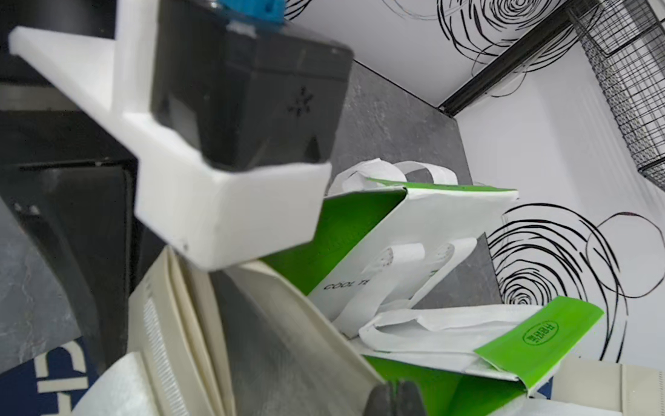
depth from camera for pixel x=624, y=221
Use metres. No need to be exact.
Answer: Around 0.59 metres.
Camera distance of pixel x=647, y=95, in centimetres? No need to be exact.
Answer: Pixel x=647, y=95 sits about 55 centimetres away.
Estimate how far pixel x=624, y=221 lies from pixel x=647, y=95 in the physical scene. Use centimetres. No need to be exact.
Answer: That's roughly 19 centimetres.
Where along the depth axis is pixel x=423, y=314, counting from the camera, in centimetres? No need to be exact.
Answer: 29 centimetres.
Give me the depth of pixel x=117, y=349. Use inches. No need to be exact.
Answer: I'd estimate 6 inches.
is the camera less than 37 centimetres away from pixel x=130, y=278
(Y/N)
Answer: Y
